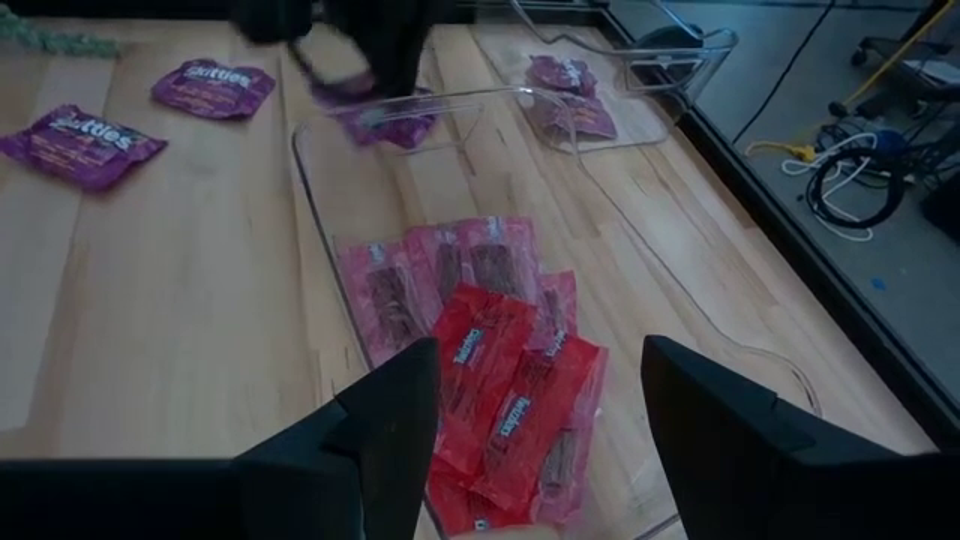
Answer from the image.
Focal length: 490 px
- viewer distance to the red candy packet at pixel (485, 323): 30.0 cm
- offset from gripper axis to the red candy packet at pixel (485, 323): 1.0 cm to the left, 7.8 cm down
